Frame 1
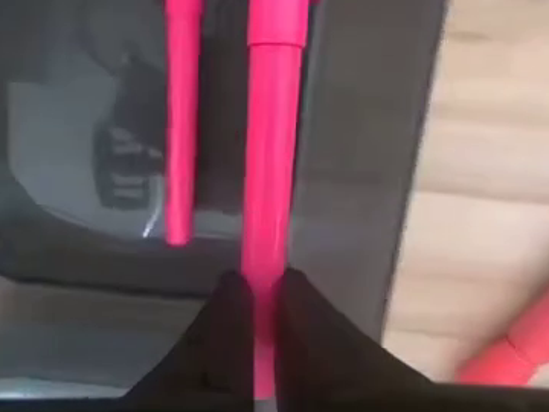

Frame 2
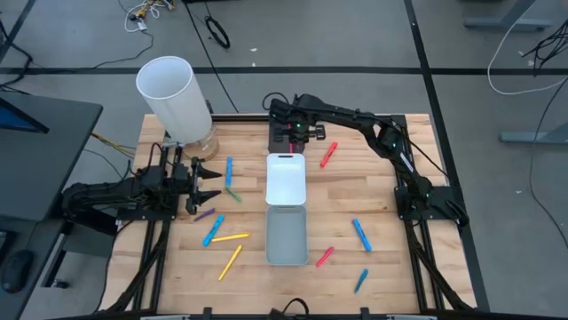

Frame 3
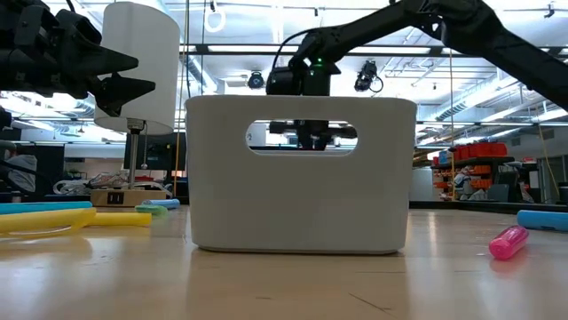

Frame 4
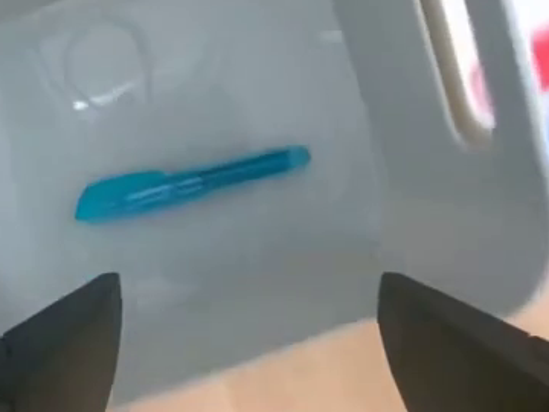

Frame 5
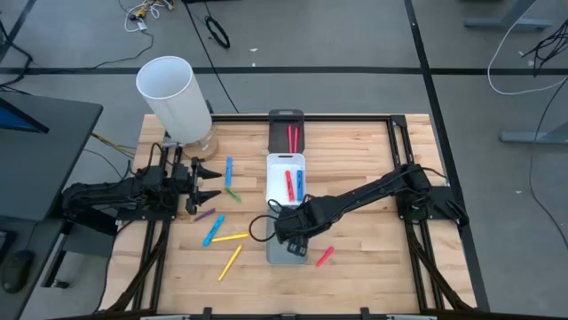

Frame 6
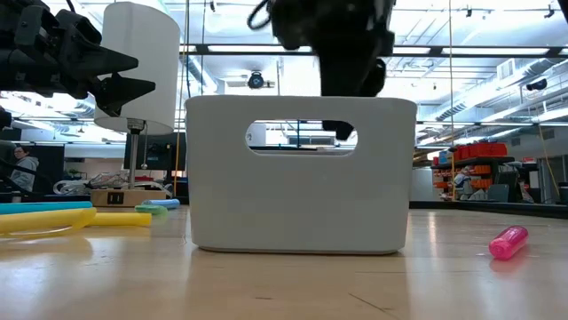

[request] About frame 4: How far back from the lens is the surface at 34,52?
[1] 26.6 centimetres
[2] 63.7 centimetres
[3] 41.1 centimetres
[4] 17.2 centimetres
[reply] 4
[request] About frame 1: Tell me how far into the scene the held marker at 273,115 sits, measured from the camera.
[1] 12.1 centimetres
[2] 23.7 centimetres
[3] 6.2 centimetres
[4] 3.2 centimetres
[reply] 1
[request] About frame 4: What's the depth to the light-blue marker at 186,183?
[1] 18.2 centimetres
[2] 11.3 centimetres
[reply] 1
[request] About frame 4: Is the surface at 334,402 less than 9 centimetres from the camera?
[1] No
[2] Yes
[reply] 1
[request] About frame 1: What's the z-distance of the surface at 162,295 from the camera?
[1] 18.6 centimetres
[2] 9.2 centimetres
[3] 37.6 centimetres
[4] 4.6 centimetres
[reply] 1
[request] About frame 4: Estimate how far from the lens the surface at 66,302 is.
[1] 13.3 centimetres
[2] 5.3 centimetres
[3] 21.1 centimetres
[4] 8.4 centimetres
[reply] 4
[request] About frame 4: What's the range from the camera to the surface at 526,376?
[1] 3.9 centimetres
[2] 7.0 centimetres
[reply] 2
